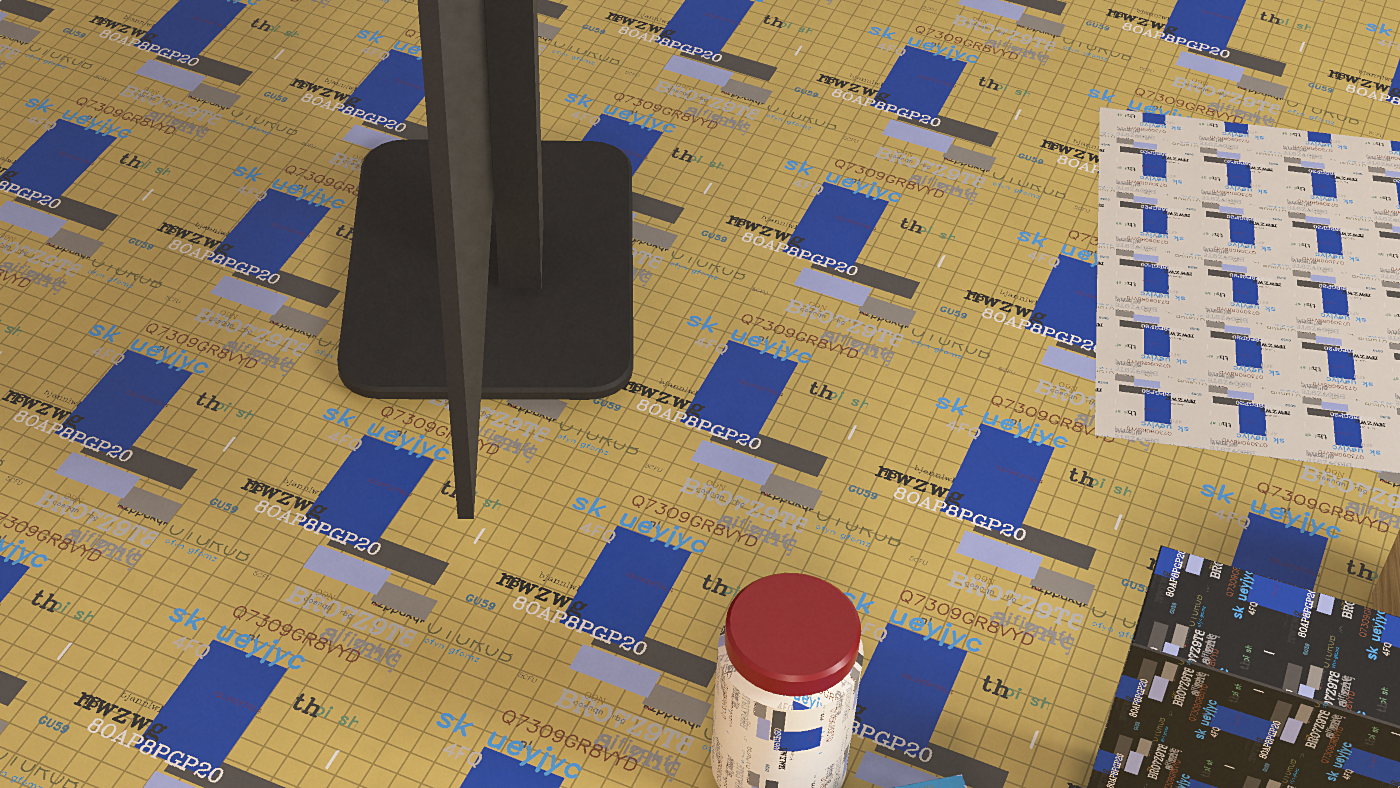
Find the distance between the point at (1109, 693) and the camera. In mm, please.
The camera is 1084 mm from the point at (1109, 693).
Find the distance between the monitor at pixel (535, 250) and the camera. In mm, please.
The camera is 1235 mm from the monitor at pixel (535, 250).
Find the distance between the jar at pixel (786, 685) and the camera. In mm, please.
The camera is 944 mm from the jar at pixel (786, 685).
